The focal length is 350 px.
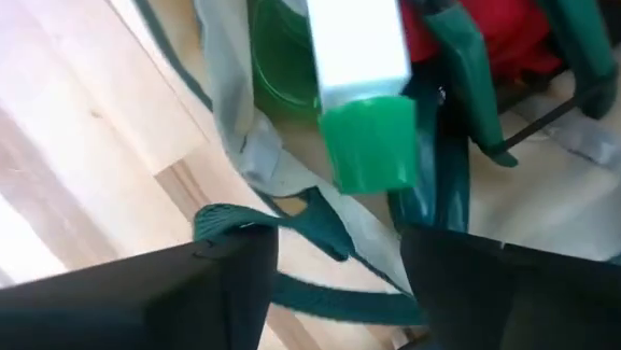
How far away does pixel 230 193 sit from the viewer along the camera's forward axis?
23.2 centimetres

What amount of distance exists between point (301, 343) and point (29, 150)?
0.226 meters

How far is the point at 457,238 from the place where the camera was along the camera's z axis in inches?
3.10

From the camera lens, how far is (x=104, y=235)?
0.234 m

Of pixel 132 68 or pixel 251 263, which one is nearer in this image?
pixel 251 263

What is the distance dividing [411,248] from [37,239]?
25.1 centimetres

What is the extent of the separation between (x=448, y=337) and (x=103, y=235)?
9.01 inches

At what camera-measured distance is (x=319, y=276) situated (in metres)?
0.250

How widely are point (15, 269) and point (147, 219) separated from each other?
99 millimetres

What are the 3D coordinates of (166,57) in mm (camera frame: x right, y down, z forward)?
(-86, -70, 209)

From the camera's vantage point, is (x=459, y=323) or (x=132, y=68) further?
(x=132, y=68)

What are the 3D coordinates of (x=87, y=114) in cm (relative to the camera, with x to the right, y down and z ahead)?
(-13.8, -3.7, 21.5)

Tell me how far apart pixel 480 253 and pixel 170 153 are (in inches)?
7.87

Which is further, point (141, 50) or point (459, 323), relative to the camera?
point (141, 50)

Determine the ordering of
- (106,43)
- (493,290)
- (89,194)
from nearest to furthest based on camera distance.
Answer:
(493,290), (106,43), (89,194)

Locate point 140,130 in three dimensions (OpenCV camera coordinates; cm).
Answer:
(-10.7, -2.8, 21.9)

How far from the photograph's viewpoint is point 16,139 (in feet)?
0.708

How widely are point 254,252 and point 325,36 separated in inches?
2.03

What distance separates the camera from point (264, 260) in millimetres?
87

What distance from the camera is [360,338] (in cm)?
26.5

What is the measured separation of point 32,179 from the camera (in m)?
0.222

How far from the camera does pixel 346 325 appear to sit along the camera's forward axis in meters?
0.261

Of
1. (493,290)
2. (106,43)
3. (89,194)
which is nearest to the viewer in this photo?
(493,290)
